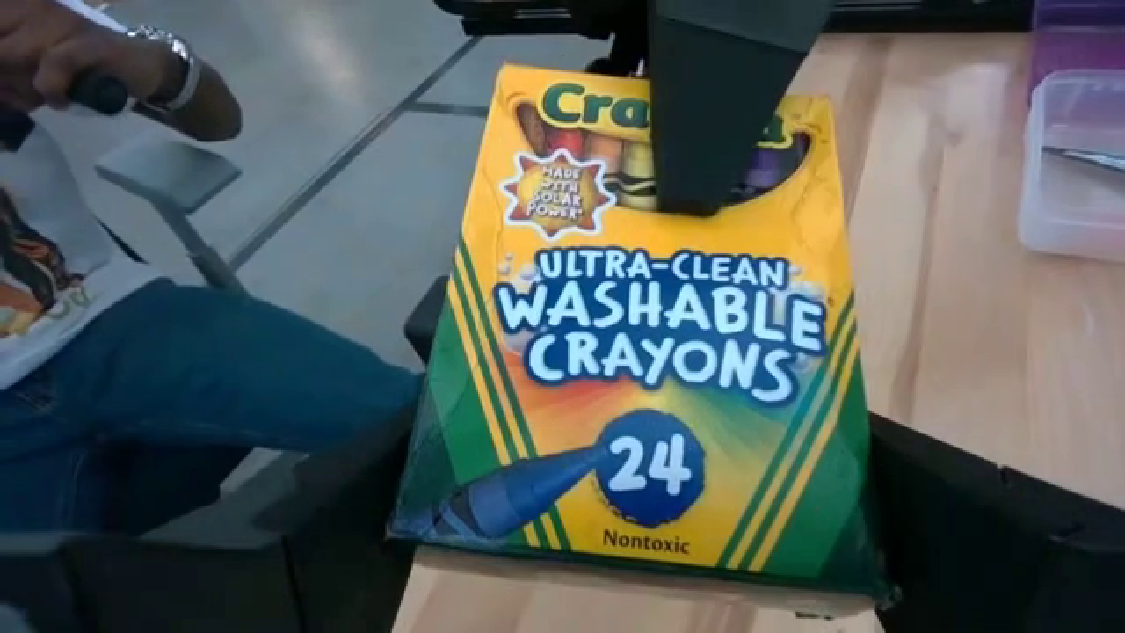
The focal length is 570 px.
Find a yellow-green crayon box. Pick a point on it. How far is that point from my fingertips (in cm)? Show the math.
Where the fingertips would meet: at (621, 416), depth ≈ 10.9 cm
Yellow-green crayon box: at (642, 429), depth ≈ 8.4 cm
Ahead = object depth - fingertip depth = 8.4 - 10.9 = -2.5 cm
Right of the fingertips ≈ 0.1 cm
Down from the fingertips ≈ -0.2 cm
Total distance = √(ahead² + right² + down²) = √((-2.5)² + 0.1² + (-0.2)²) = 2.5 cm
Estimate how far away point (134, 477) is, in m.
0.687
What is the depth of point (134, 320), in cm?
67.4
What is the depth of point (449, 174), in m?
1.981
